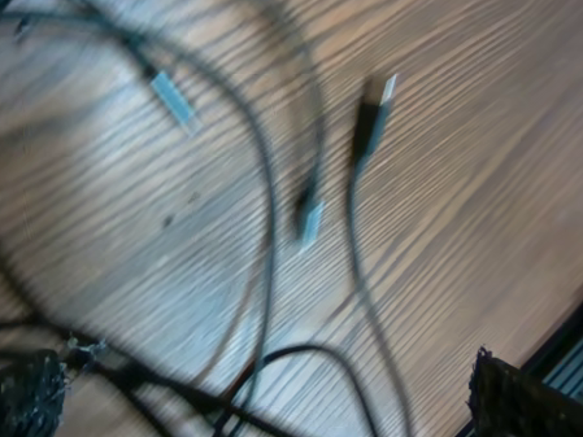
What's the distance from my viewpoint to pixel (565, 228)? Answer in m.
Estimated at 0.348 m.
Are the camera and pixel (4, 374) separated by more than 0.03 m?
Yes
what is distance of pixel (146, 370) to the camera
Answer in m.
I'd say 0.200 m.
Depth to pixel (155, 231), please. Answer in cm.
18.5 cm from the camera.
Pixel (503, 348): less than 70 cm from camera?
Yes
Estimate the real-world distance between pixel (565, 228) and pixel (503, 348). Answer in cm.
10.9 cm
